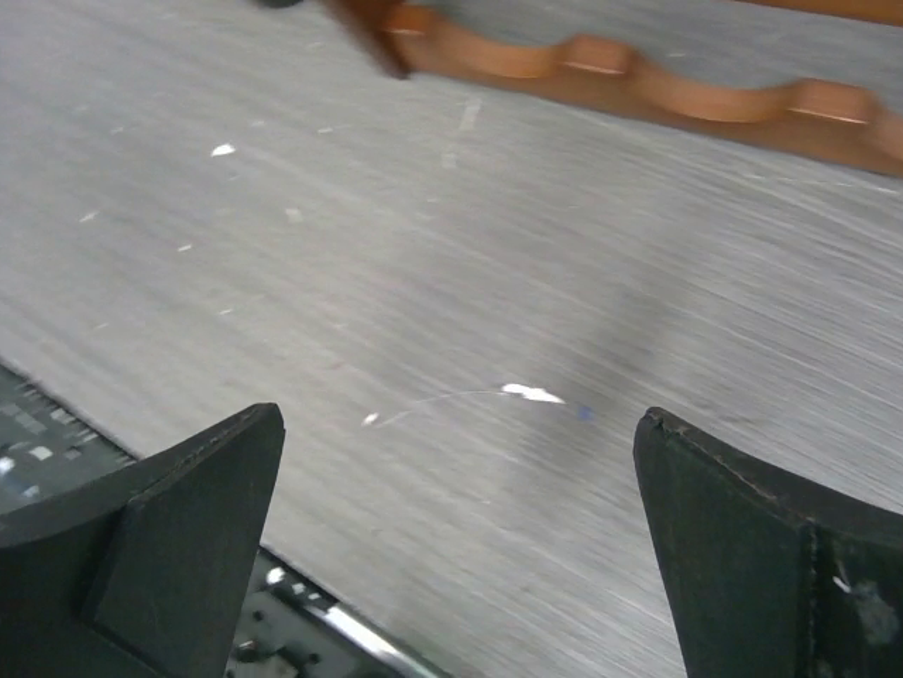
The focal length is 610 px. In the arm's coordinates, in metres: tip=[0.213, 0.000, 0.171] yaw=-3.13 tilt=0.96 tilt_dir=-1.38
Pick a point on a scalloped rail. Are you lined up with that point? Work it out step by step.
Scalloped rail: at (823, 120)
Where the gripper would land if lowered straight down: (537, 402)
Offset right in the image ≈ 0.121 m
Offset up in the image ≈ 0.113 m
Image right, in the arm's axes = (cos(yaw), sin(yaw)) = (cos(-3.13), sin(-3.13)) = (-1.000, -0.012)
Image up, in the arm's axes = (-sin(yaw), cos(yaw)) = (0.012, -1.000)
Move = offset right · image right + offset up · image up = 0.121 · (-1.000, -0.012) + 0.113 · (0.012, -1.000) = (-0.120, -0.114) m
Target = tip + move = (0.213, 0.000) + (-0.120, -0.114) = (0.093, -0.114) m
Distance to move = √((-0.120)² + (-0.114)²) = 0.166 m
Lined up (within 0.02 m)? 0.166 ≥ 0.02, so no
